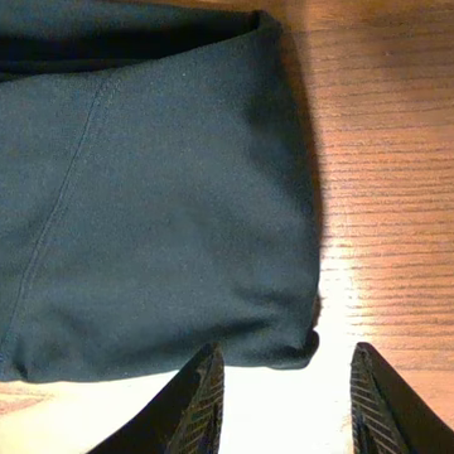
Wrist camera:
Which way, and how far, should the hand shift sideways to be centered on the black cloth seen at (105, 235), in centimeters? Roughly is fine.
9 centimeters left
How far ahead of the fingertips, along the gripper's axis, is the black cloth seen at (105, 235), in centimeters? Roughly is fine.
10 centimeters
